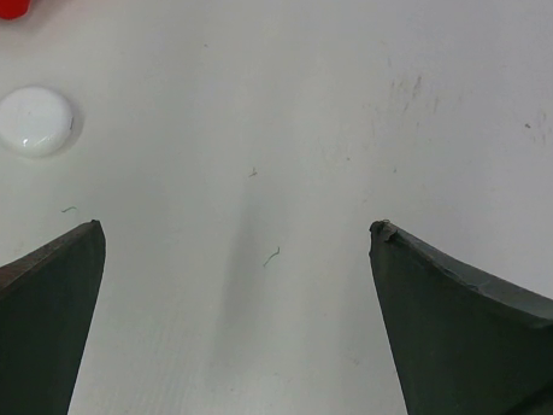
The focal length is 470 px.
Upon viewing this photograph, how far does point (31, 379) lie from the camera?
96 millimetres

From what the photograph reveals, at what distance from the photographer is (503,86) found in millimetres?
392

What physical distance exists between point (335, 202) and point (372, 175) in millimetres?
36

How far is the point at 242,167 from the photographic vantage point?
0.327m

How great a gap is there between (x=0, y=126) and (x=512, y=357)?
306 millimetres

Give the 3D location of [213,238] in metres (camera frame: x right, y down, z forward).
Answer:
(-0.042, 0.020, 0.310)

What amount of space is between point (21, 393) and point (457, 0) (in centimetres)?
43.6

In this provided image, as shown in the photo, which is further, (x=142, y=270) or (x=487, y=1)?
(x=487, y=1)

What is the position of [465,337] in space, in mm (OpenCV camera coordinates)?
(35, 24, 91)

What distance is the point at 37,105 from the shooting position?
0.290 meters

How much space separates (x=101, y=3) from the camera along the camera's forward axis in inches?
13.39

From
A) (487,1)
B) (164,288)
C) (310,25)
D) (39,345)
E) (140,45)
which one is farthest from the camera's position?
(487,1)

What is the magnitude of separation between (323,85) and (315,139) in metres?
0.047

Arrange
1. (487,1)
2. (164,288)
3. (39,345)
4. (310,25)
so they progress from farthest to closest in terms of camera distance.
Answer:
(487,1)
(310,25)
(164,288)
(39,345)

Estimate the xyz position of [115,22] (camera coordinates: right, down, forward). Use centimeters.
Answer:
(-12.2, -14.0, 33.8)

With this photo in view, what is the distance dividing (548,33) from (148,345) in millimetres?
416

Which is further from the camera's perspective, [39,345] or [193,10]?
[193,10]

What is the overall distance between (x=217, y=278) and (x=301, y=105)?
141 mm

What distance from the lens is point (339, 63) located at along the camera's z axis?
1.202 feet

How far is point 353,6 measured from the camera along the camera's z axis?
1.261ft

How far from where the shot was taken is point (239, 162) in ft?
1.076

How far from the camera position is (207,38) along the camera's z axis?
0.350 m
